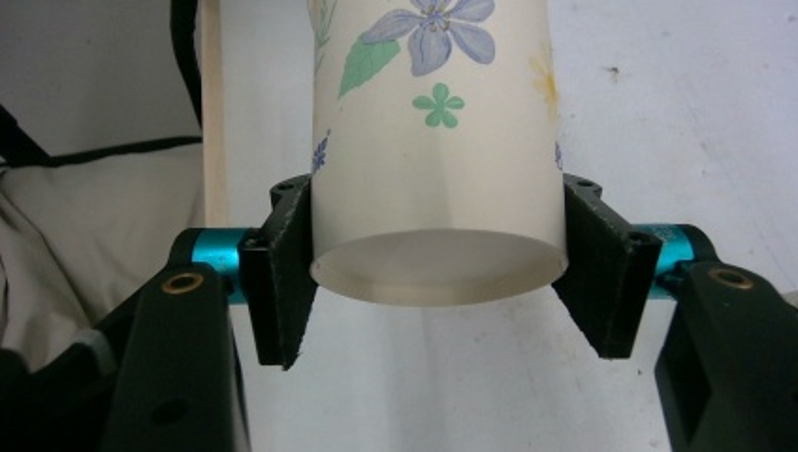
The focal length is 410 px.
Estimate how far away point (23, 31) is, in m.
1.093
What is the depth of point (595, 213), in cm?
8.5
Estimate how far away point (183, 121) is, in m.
1.005
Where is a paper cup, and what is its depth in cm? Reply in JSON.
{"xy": [439, 217], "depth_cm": 7.3}
